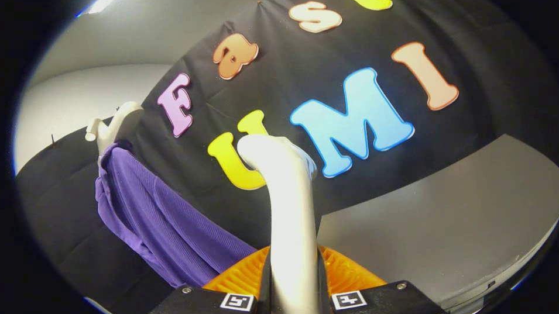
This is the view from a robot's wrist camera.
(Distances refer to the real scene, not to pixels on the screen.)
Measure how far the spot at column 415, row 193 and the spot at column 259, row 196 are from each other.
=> 60 cm
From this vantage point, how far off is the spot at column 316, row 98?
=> 62 cm
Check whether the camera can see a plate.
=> No
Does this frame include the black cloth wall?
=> Yes
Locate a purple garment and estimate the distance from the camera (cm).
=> column 157, row 221, 26 cm
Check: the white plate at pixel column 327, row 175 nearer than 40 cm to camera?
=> I can't tell, because I don't see any white plate.
